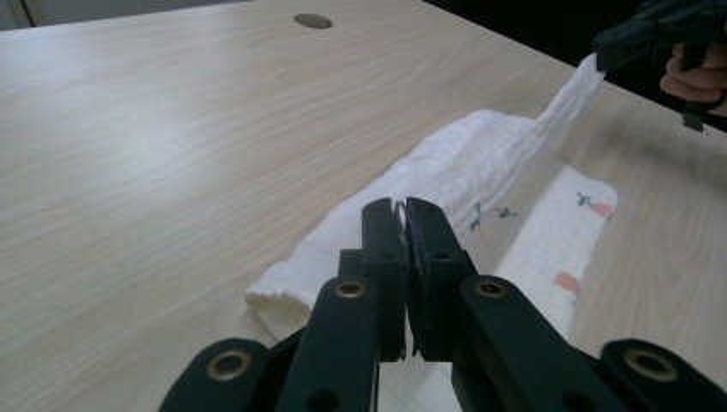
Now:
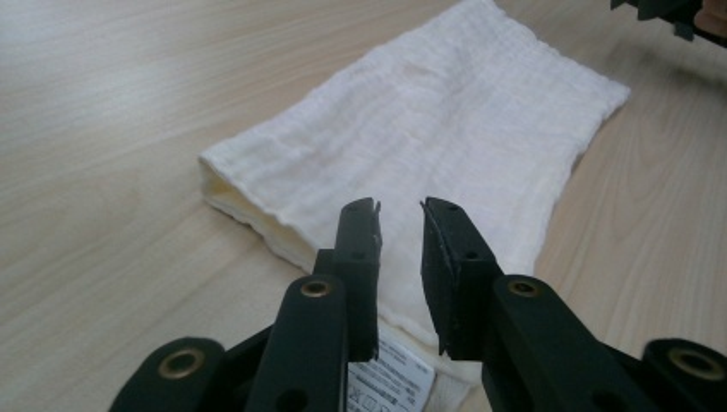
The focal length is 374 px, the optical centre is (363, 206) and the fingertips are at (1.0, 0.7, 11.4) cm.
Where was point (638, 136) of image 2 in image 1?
[659, 246]
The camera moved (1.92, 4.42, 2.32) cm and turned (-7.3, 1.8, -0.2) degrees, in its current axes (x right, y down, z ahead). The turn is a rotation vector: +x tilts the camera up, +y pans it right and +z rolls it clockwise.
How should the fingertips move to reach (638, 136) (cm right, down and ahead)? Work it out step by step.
In image 1: (659, 246)
Lens distortion: small
Corrected for the turn = (659, 246) rotated by (7.3, -1.8, 0.2) degrees = (639, 199)
Shift in y = 199 - 136 = 63 px
Pixels from centre = 199 - 206 = -7 px
Depth = (focal length * move down - pixels from centre * move ahead) / shift = (374 * 4.42 - (-7) * 2.32) / 63 = (1653.08 - (-16.24)) / 63 = 1669.32 / 63 = 26.5 cm
Right of the camera ~ 19.7 cm
Down from the camera ~ -5.0 cm
From the fingertips = (right, down, depth) - fingertips = (19.7, -5.0, 26.5) - (1.0, 0.7, 11.4) = (18.7, -5.7, 15.1) cm
If I closed now, would that point be between the fingertips? no
